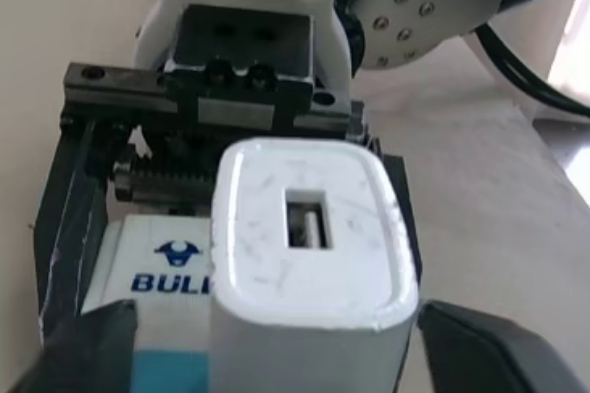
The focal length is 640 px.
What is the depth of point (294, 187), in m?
0.096
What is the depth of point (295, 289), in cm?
8.2
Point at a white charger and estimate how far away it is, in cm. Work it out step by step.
Location: (308, 353)
Endpoints: (209, 339), (406, 345)
Span in the image = √((406 − 209)² + (345 − 339)²) = 197 px
Real span ≈ 2.6 cm
Depth = focal length × real span ÷ span in the image = 640 × 2.6 ÷ 197 = 8.4 cm
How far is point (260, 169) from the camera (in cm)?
9.8
